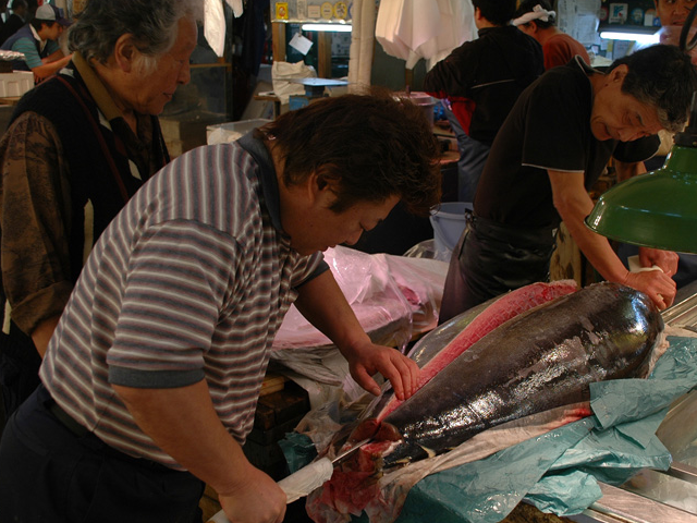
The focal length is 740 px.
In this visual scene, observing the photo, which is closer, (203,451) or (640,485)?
(203,451)

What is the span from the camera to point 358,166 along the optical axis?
1.41 meters

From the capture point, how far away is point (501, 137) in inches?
120

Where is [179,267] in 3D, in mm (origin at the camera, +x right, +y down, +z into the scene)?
(-295, 11, 1327)

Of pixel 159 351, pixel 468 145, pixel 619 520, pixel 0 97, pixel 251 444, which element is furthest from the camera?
pixel 0 97

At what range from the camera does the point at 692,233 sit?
1.47 m

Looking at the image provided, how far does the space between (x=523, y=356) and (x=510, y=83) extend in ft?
10.1

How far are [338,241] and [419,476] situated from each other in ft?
2.09

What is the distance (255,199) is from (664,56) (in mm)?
1652

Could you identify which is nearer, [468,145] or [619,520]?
[619,520]

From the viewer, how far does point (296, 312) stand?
301 cm

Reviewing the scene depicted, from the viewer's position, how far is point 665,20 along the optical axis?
398 centimetres

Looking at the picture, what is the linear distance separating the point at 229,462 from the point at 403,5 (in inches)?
181

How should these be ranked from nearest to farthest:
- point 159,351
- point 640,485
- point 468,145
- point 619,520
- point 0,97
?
point 159,351
point 619,520
point 640,485
point 468,145
point 0,97

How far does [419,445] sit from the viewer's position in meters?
1.89

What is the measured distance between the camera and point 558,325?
2.27 m

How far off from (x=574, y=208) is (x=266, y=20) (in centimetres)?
931

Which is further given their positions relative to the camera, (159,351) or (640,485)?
(640,485)

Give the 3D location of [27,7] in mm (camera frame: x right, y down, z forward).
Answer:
(-4933, -3924, 12087)

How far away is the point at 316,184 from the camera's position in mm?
1467

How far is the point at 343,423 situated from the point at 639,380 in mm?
907

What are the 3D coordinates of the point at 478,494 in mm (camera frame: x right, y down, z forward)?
(307, 549, 1708)

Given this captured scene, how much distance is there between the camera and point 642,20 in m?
13.9
